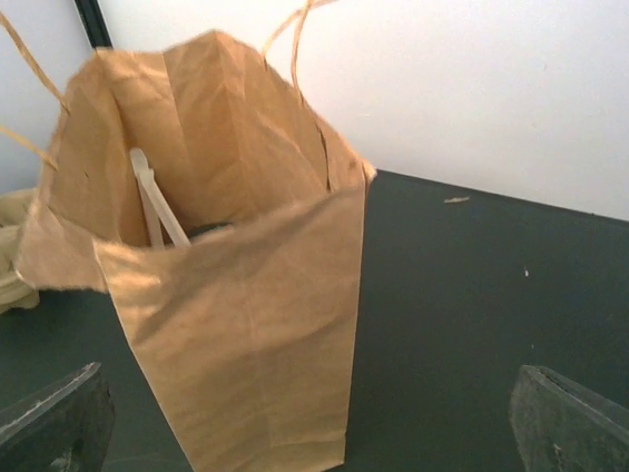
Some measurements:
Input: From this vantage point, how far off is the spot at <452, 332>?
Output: Somewhere near 49.0 centimeters.
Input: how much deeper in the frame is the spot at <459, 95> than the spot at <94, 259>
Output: About 43.0 centimeters.
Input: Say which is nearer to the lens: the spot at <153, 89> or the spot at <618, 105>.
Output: The spot at <153, 89> is the nearer one.
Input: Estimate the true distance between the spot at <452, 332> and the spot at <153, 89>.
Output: It comes to 39.1 centimeters.
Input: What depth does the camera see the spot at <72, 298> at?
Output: 55.4 centimeters or so.
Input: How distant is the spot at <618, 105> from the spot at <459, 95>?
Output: Estimated: 19.3 centimeters.
